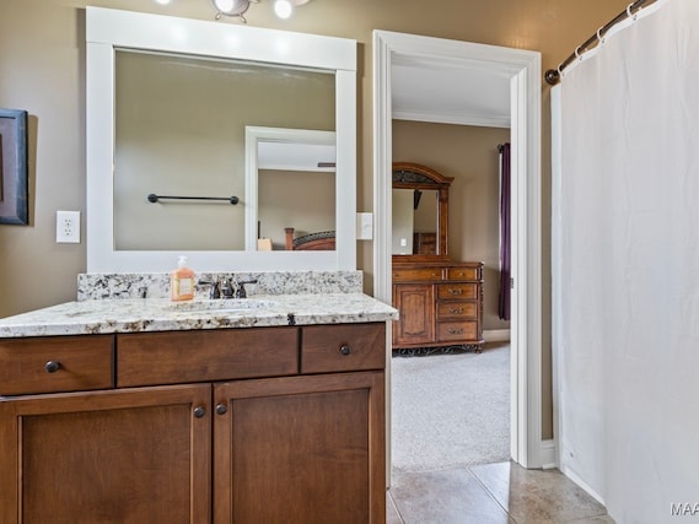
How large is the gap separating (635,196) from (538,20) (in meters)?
1.06

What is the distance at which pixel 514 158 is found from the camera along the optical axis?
1.91 metres

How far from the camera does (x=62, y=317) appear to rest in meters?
1.09

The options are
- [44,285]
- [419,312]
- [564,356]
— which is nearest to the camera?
[44,285]

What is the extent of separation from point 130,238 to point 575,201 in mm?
1851

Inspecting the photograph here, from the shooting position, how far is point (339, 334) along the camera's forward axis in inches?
45.5

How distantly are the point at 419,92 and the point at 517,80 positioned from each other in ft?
6.12

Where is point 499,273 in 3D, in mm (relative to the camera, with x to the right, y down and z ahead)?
(1689, 125, 4389)

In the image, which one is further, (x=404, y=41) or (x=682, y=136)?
(x=404, y=41)

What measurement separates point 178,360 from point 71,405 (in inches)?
10.5

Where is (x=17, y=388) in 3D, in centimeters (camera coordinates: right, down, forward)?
(-81, 31, 97)

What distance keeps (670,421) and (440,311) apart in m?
2.54

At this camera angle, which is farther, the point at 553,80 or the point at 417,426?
the point at 417,426

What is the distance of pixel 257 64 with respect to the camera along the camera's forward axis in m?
1.64

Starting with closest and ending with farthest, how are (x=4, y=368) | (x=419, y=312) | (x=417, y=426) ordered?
(x=4, y=368), (x=417, y=426), (x=419, y=312)

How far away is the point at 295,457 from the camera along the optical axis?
3.70ft

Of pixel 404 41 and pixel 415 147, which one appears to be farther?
pixel 415 147

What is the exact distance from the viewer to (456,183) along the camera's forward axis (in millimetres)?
4277

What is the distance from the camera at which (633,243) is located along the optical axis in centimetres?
137

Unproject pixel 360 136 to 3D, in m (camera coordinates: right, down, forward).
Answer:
(0.05, -0.54, 1.70)

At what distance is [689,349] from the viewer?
1162 millimetres

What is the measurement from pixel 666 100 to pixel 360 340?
4.07 feet

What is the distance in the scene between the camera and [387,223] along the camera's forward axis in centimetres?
172
